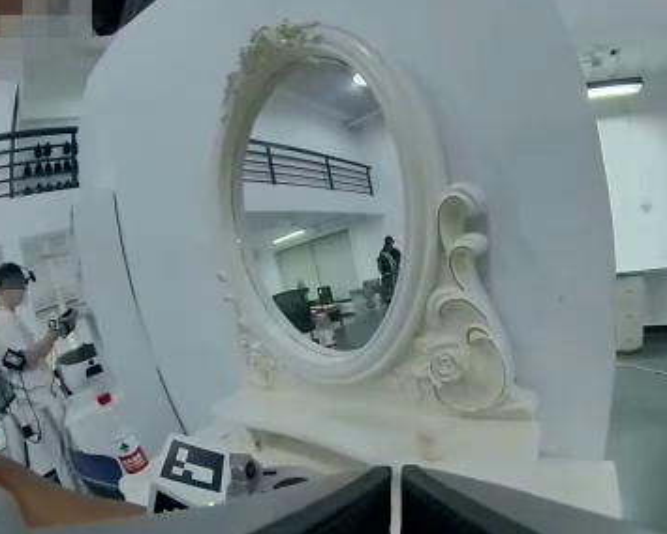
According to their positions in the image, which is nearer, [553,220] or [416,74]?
[553,220]

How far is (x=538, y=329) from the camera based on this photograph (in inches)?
11.96

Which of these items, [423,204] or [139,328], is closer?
[423,204]

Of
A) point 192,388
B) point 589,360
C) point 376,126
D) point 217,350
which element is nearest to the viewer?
point 589,360

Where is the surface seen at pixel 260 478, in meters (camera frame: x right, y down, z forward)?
(-0.083, 0.203, 0.237)

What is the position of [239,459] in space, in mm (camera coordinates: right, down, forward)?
(-98, 176, 233)

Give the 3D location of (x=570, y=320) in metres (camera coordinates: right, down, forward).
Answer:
(0.297, 0.055, 0.279)

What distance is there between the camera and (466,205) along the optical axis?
0.320 m

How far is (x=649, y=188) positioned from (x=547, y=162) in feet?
9.736

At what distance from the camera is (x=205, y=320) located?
2.981ft

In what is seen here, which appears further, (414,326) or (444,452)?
(414,326)

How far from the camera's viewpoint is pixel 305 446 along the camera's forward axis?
492 millimetres

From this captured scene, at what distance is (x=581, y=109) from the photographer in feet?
0.827

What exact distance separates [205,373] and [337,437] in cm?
79.9

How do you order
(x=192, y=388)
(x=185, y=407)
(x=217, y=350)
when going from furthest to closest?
(x=185, y=407) > (x=192, y=388) > (x=217, y=350)

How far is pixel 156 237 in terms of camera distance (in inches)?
44.02

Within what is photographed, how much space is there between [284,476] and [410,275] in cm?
29.0

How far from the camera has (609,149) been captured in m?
1.882

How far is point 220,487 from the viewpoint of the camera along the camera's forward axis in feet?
0.633

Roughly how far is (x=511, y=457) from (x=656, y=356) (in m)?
2.720

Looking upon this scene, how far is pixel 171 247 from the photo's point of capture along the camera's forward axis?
1.004m

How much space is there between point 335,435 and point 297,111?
1.923 ft

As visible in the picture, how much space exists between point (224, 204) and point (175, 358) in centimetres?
93.9
